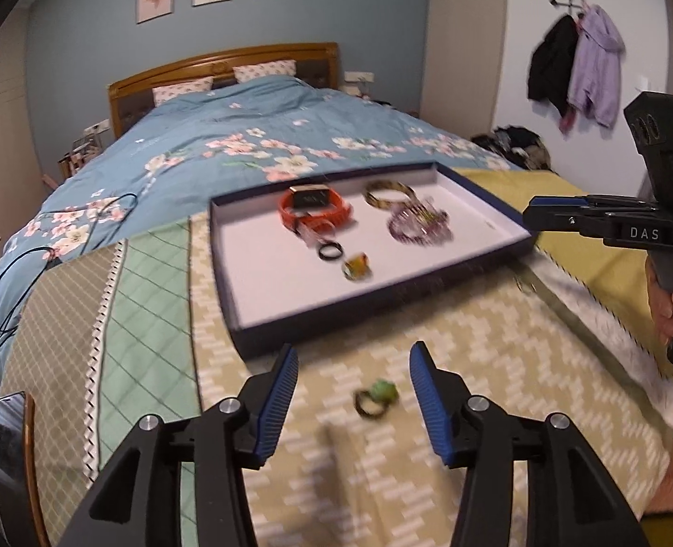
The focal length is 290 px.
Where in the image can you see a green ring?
[376,396]

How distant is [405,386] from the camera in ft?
0.517

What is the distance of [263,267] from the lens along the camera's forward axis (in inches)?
9.34

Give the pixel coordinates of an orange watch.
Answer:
(315, 207)

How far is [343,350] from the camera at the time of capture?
0.178 meters

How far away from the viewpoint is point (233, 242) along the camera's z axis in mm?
265

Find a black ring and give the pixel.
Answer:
(329, 252)

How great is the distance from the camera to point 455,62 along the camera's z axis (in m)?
1.719

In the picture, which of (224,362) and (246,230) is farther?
(246,230)

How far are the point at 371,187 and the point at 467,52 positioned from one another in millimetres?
2228

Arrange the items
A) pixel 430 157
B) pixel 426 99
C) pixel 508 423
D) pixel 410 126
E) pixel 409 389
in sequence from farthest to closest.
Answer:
pixel 426 99
pixel 410 126
pixel 430 157
pixel 409 389
pixel 508 423

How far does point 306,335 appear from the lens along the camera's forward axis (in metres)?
0.177

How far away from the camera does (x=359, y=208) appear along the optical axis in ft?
1.023

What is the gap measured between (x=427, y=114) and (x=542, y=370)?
2730 mm

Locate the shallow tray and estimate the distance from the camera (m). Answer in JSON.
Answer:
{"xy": [238, 312], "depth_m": 0.200}

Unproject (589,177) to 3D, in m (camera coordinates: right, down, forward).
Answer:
(1.409, -0.553, 1.074)

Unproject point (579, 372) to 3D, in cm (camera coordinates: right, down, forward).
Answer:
(18.1, 7.5, 14.8)

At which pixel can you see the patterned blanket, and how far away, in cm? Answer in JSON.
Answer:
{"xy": [467, 330], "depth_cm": 18.7}

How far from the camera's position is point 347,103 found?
1367 mm

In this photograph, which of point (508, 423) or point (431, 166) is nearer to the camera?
point (508, 423)

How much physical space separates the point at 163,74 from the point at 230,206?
2.110 metres

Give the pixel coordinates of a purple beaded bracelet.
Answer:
(416, 225)

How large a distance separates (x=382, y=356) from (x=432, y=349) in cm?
3.4
